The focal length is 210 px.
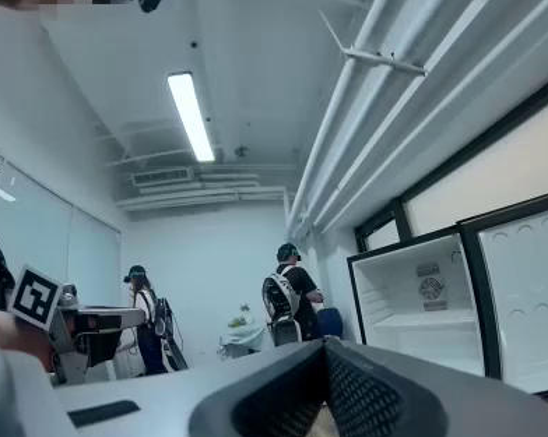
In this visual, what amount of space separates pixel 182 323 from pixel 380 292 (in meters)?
3.09

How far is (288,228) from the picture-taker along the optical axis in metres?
2.92

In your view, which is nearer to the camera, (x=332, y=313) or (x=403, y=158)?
(x=403, y=158)

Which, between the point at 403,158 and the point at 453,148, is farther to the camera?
the point at 403,158

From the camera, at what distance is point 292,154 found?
3.29m

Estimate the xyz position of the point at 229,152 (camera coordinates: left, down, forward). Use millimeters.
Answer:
(669, -970, 3171)

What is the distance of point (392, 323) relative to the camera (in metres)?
0.60

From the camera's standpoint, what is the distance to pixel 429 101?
2.943 ft

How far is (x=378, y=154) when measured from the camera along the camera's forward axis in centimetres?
143.1

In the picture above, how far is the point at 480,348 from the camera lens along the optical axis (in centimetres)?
30.0

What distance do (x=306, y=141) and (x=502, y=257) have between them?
293.5cm

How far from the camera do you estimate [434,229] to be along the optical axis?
50.70 inches

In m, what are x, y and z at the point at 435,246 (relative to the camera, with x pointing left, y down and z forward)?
(-0.445, 0.073, 0.472)

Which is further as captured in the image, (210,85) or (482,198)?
(210,85)

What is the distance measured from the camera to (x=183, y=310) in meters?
2.97

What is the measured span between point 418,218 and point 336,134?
3.203ft

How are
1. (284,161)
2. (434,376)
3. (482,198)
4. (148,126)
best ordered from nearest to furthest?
(434,376) < (482,198) < (148,126) < (284,161)

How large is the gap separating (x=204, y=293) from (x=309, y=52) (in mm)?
3270

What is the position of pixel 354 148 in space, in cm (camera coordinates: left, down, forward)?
(-52.2, -48.3, 132.3)

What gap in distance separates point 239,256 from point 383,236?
7.028 feet

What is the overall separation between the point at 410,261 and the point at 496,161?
0.86 m

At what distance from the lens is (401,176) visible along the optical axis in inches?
51.58

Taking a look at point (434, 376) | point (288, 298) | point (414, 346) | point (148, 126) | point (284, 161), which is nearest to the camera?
point (434, 376)
